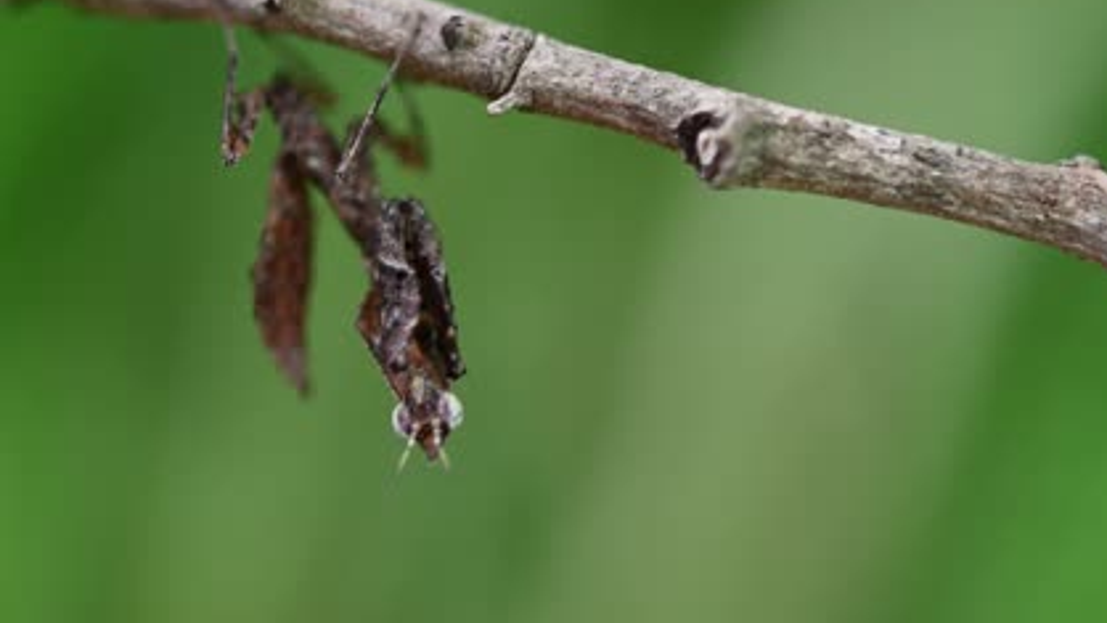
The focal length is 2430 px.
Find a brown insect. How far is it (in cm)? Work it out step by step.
Pixel: (380, 237)
Opposite edges: (226, 25), (443, 454)
Size in pixels = √((443 - 226)² + (454 - 25)²) = 481 px
Physical size ≈ 2.0 cm
Distance = focal length × physical size / size in pixels = 2430 × 2.0 / 481 = 10.1 cm
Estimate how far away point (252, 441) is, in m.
0.142
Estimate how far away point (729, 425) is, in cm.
13.0
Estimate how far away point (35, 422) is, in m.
0.144
